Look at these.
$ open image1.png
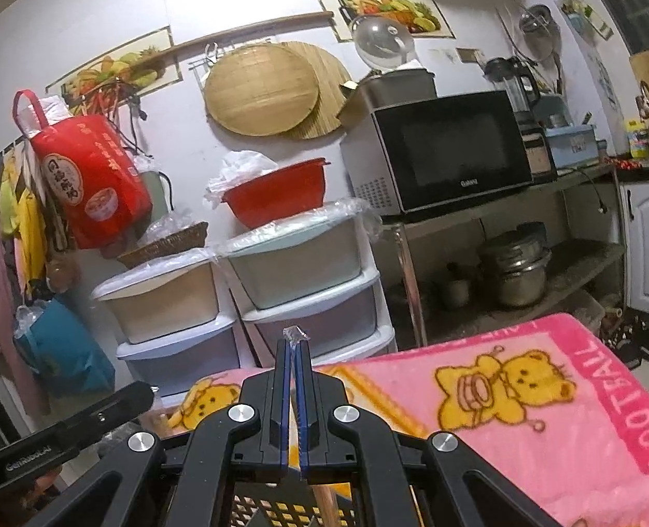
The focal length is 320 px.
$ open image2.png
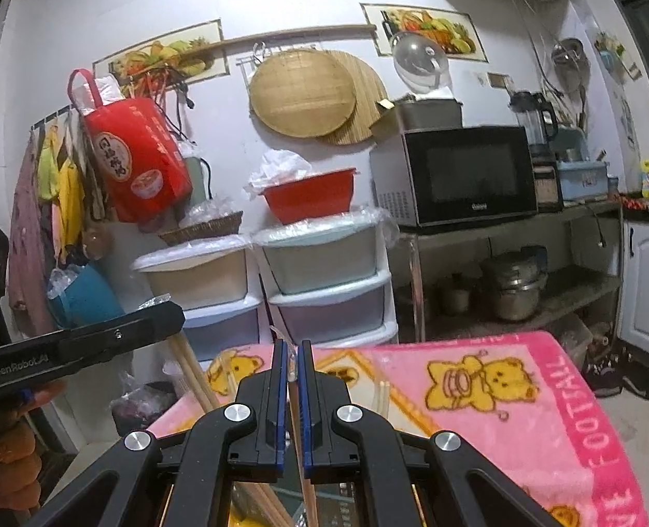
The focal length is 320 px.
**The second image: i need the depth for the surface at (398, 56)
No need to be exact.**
1.10 meters

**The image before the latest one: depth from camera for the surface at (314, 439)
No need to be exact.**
0.07 meters

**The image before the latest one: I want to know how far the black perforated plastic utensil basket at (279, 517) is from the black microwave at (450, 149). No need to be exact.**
0.78 meters

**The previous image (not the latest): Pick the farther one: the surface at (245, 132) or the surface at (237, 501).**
the surface at (245, 132)

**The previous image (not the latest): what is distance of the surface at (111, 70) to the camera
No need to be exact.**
0.85 meters

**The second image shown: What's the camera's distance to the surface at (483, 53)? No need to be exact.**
1.16 meters

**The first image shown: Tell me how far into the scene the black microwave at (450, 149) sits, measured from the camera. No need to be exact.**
0.71 meters

